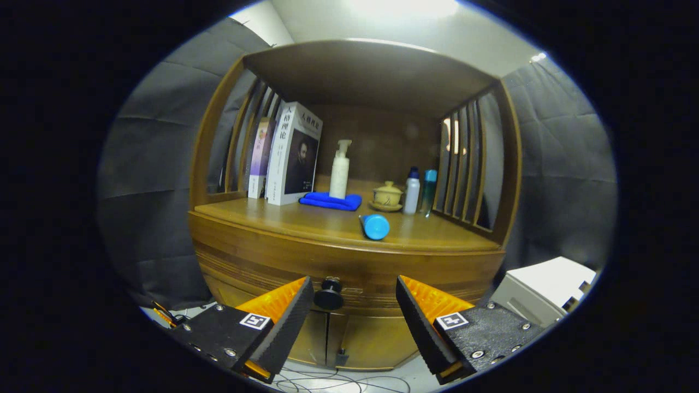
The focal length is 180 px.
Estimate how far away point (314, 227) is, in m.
0.251
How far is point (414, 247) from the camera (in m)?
0.213
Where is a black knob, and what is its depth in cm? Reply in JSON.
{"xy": [329, 295], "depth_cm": 16.4}
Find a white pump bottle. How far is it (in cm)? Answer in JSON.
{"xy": [339, 170], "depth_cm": 45.8}
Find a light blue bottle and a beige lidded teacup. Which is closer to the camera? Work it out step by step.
Light blue bottle: pixel (374, 226), depth ≈ 22.4 cm
Beige lidded teacup: pixel (387, 195), depth ≈ 43.8 cm
Compare the depths: 22.4 < 43.8
Answer: light blue bottle
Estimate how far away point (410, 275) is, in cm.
20.6
